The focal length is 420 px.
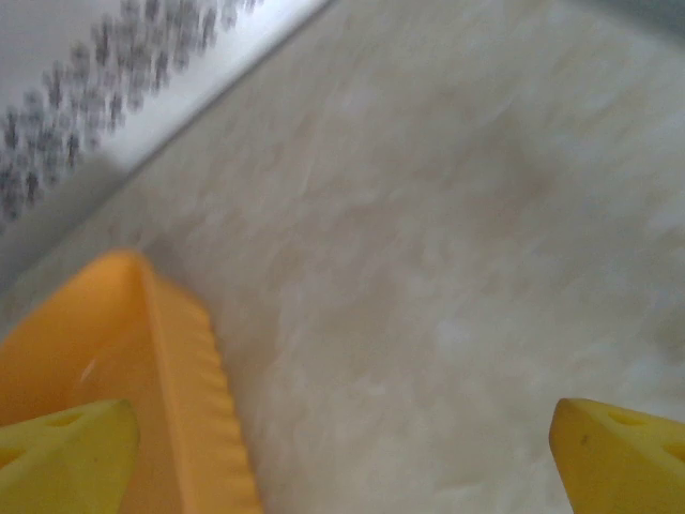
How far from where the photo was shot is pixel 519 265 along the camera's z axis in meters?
0.214

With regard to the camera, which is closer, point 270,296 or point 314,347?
point 314,347

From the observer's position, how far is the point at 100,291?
0.287 m

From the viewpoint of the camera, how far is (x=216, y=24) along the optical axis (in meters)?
0.385

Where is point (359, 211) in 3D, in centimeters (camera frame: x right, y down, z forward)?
(1.1, -3.3, 27.6)

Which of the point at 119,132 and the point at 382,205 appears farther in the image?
the point at 119,132

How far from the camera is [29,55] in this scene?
345mm

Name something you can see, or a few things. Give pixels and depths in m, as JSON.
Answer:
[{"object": "orange tub", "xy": [96, 343], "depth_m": 0.315}]

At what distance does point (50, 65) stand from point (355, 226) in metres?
0.308

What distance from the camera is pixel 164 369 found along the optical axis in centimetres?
20.3

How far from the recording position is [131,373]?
1.002 feet

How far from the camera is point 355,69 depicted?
33.8 cm

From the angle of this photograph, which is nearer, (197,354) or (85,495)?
(85,495)

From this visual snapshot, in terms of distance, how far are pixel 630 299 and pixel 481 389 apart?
77mm

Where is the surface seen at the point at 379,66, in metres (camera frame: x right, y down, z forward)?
(0.029, -0.151, 0.326)

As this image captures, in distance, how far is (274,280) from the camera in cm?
28.5

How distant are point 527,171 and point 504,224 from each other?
34 mm

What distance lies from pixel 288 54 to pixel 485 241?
279 mm
